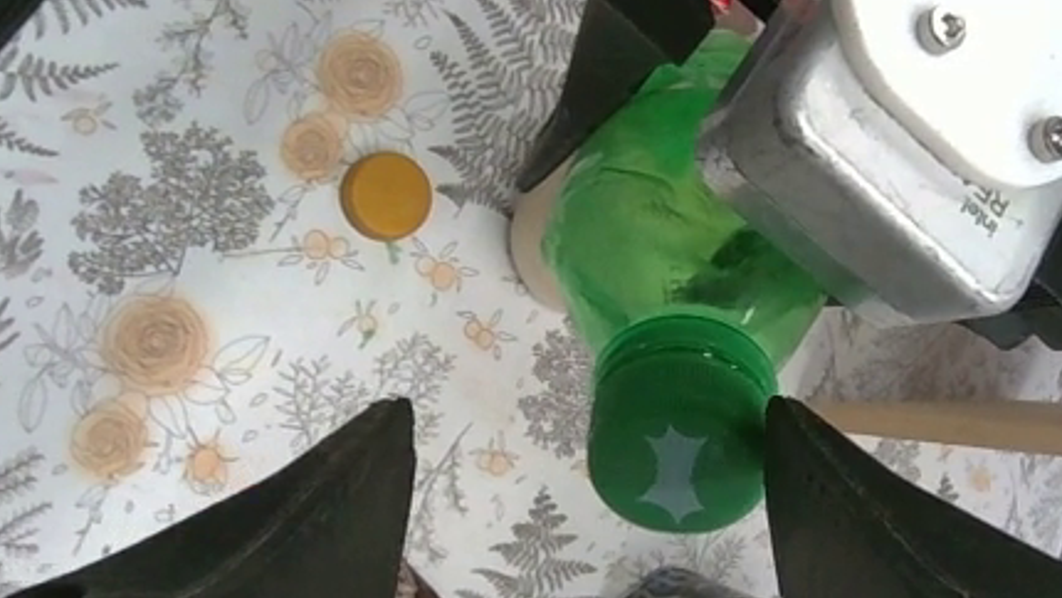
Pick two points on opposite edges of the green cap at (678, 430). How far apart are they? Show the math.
Real span ≈ 3.5 cm
Edge pixels: (666, 529), (694, 316)
Apparent span = √((694 − 666)² + (529 − 316)²) = 215 px
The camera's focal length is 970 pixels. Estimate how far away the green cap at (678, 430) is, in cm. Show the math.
Depth = focal length × real span ÷ apparent span = 970 × 3.5 ÷ 215 = 15.8 cm
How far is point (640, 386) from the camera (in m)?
0.15
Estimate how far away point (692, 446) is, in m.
0.15
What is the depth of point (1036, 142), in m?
0.12
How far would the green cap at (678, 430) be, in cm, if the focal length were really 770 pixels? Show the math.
Depth = focal length × real span ÷ apparent span = 770 × 3.5 ÷ 215 = 12.5 cm
